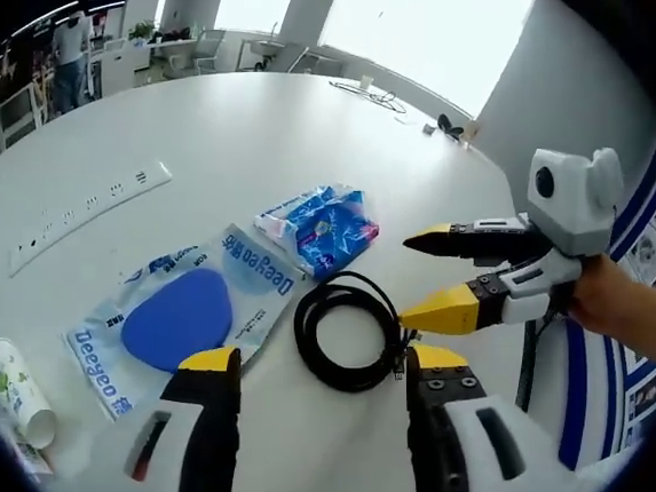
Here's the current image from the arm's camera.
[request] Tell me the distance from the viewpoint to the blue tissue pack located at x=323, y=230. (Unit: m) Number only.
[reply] 0.269
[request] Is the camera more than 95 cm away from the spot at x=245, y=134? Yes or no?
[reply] no
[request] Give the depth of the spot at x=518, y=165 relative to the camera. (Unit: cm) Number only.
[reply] 142.6
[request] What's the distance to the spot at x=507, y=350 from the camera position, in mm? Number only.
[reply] 265
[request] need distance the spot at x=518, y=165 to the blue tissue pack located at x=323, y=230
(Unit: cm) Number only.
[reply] 203.9
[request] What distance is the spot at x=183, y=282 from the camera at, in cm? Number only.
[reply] 18.6
